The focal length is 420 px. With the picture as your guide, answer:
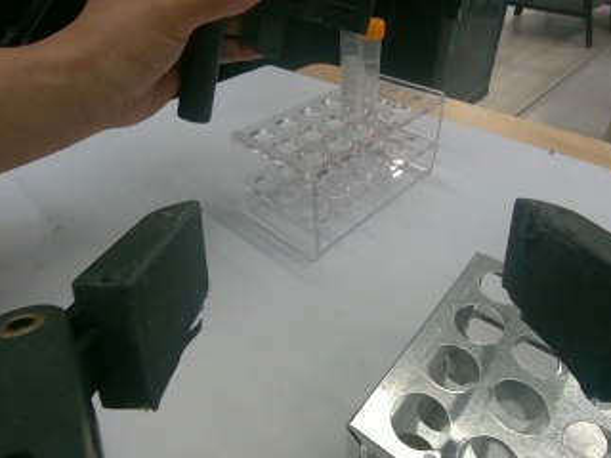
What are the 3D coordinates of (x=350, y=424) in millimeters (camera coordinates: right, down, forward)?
(14, 62, 132)

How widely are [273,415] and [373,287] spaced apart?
0.336 feet

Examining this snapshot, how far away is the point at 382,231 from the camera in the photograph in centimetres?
31.1

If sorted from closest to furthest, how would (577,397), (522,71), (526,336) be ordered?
(577,397)
(526,336)
(522,71)

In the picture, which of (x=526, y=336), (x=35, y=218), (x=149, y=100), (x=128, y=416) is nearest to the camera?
(x=526, y=336)

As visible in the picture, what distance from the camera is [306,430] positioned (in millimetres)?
202

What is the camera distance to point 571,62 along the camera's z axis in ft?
8.31

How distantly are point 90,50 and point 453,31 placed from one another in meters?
1.51

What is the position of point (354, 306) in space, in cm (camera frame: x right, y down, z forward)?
(3.1, 4.8, 25.9)

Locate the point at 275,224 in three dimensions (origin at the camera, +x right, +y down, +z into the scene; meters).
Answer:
(-0.023, -0.004, 0.325)

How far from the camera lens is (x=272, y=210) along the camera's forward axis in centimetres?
33.8

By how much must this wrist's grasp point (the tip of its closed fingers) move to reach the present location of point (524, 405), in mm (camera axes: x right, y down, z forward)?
(59, 53, 24)

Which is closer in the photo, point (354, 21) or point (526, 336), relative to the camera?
point (526, 336)

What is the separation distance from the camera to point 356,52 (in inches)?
12.64

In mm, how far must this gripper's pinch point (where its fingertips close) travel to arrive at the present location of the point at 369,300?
158

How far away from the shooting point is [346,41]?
12.32 inches

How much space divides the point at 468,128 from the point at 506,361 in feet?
1.12

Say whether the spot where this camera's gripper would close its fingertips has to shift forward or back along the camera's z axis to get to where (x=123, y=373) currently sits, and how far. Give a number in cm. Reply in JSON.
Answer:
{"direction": "back", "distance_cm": 3.9}

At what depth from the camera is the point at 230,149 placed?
0.42 m

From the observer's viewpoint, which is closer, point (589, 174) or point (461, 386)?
point (461, 386)

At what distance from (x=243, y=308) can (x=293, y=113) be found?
150 millimetres

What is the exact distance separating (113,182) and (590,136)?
206.0cm

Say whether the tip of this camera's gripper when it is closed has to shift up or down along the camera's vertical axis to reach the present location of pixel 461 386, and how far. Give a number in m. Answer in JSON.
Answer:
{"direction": "down", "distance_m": 0.049}

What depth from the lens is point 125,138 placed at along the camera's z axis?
44.7cm

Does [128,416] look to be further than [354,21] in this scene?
No

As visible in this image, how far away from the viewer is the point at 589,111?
1.99 meters
